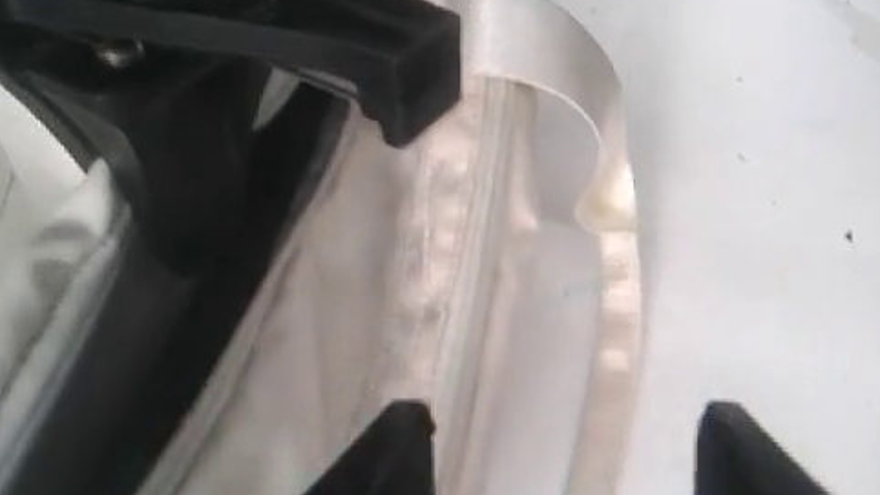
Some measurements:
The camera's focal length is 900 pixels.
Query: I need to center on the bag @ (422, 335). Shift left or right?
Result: Left.
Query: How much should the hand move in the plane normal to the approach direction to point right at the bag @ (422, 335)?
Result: 3.8 centimetres to the left and 4.3 centimetres down.
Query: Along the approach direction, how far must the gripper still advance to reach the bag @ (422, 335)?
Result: 12.1 centimetres.
